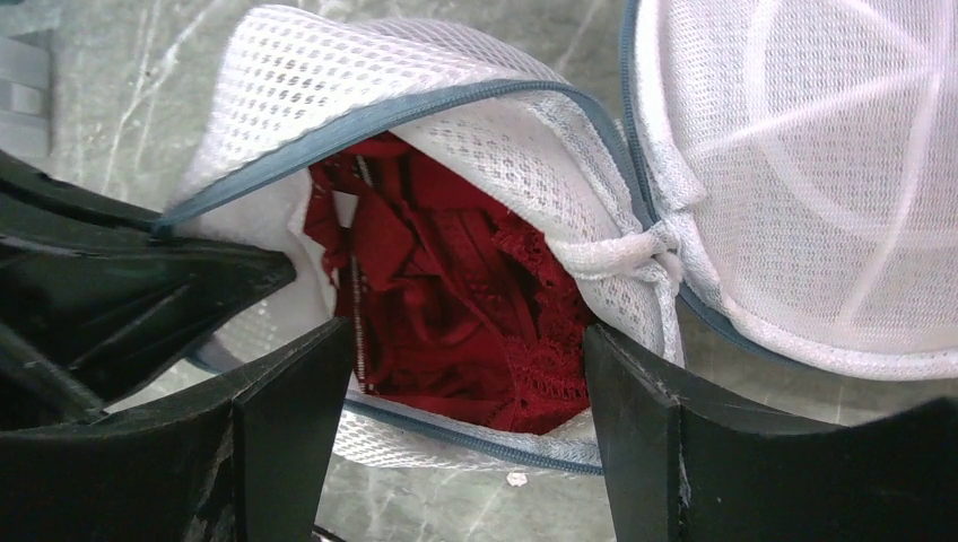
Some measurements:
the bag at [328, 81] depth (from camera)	0.114 meters
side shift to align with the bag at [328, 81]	Left by 0.032 meters
